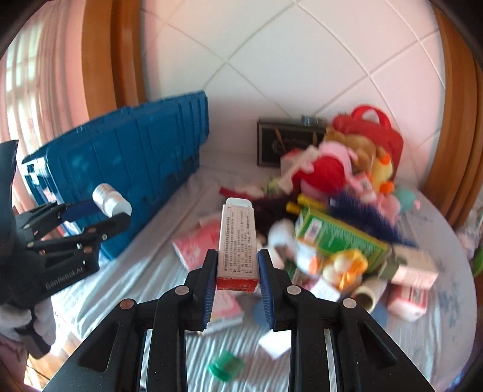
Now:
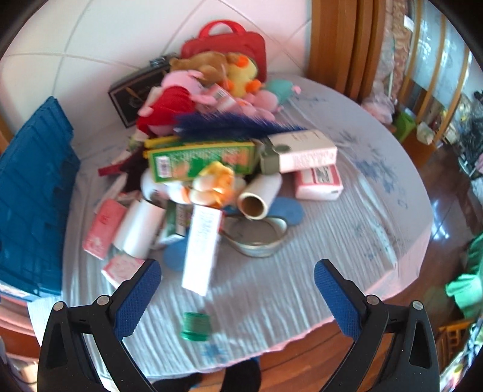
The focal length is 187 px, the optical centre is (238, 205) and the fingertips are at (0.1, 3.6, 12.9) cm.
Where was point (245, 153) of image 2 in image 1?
[378, 253]
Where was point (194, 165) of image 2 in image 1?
[336, 243]
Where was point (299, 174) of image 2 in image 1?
[400, 288]
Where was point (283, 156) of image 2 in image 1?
[401, 268]
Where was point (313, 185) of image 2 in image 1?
[406, 302]
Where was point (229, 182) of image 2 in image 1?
[357, 274]
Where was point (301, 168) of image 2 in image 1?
[405, 283]
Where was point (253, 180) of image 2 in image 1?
[368, 279]
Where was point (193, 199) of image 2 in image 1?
[325, 273]
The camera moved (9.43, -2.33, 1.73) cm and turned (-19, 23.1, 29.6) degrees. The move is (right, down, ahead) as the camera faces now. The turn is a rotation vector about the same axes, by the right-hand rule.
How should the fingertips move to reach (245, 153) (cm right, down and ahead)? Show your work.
In image 1: (378, 253)
Lens distortion: too large to triangulate
Depth by eye ≈ 28.0 cm
Right of the camera ≈ 1.1 cm
Down from the camera ≈ -8.1 cm
Offset = (right, down, depth) − fingertips = (1.1, -8.1, 28.0) − (0.1, 3.6, 12.9) = (1.0, -11.7, 15.1) cm
Between the fingers? no
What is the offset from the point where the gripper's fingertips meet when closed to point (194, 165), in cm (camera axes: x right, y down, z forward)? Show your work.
In image 1: (336, 243)
Lens distortion: too large to triangulate
Depth by eye ≈ 26.6 cm
Right of the camera ≈ -6.5 cm
Down from the camera ≈ -5.9 cm
Offset = (right, down, depth) − fingertips = (-6.5, -5.9, 26.6) − (0.1, 3.6, 12.9) = (-6.6, -9.5, 13.7) cm
Between the fingers? no
